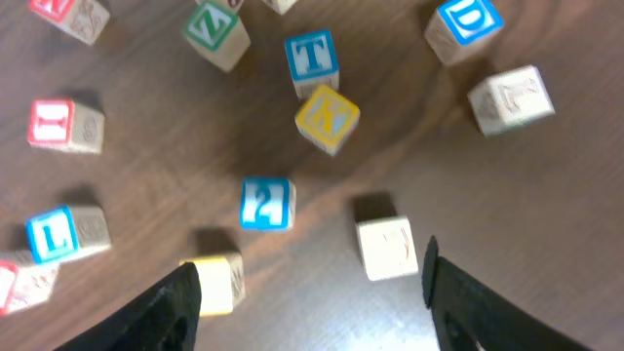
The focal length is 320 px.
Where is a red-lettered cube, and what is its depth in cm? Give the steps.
Position in the image: (65, 130)
Endpoints: (64, 151), (68, 101)
Span in the image = sqrt((68 - 64)**2 + (151 - 101)**2) = 50 px
Actual span ~ 3.4 cm
Depth = focal length * actual span / span in the image = 320 * 3.4 / 50 = 21.8 cm
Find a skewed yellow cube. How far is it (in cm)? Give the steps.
Position in the image: (328, 116)
Endpoints: (305, 103), (349, 134)
Span in the image = sqrt((349 - 305)**2 + (134 - 103)**2) = 54 px
Actual span ~ 3.4 cm
Depth = focal length * actual span / span in the image = 320 * 3.4 / 54 = 20.1 cm
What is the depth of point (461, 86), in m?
0.223
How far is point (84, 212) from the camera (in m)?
0.211
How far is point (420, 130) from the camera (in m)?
0.221
